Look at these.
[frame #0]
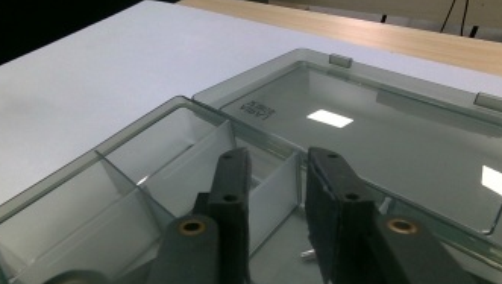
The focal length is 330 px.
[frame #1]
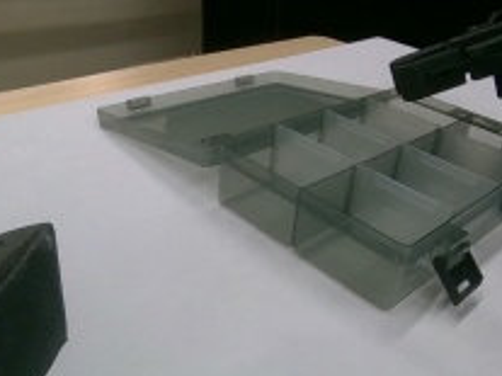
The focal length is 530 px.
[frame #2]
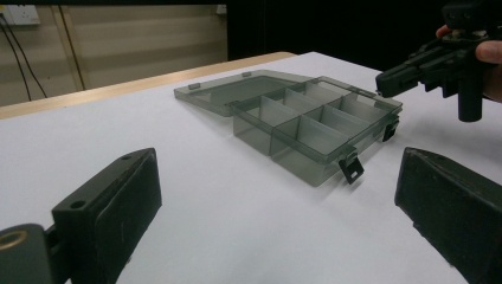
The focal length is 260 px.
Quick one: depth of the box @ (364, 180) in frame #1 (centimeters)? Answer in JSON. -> {"value_cm": 29.2}
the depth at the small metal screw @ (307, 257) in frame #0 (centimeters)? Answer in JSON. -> {"value_cm": 16.3}
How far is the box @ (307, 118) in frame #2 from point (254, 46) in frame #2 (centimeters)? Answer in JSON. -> {"value_cm": 135.9}
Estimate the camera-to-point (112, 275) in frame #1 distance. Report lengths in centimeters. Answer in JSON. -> {"value_cm": 25.8}
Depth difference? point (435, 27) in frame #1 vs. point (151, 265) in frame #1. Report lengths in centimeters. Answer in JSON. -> {"value_cm": 93.6}
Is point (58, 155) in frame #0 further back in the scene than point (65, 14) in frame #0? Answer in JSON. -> {"value": false}
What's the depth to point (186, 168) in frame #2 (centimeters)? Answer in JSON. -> {"value_cm": 26.3}
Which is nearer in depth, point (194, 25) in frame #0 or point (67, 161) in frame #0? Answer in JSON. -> {"value": "point (67, 161) in frame #0"}
